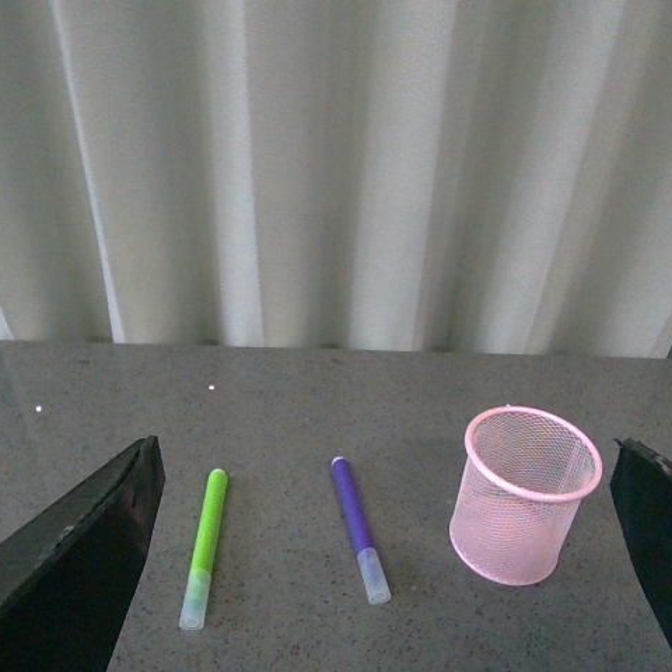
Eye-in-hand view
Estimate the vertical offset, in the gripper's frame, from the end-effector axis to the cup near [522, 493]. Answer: Down by 7.1 in
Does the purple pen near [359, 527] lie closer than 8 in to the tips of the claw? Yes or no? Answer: No
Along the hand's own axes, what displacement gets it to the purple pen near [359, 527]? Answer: Right by 0.5 in; down by 10.2 in; forward by 8.6 in
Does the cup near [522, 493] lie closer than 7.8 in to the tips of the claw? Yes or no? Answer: No
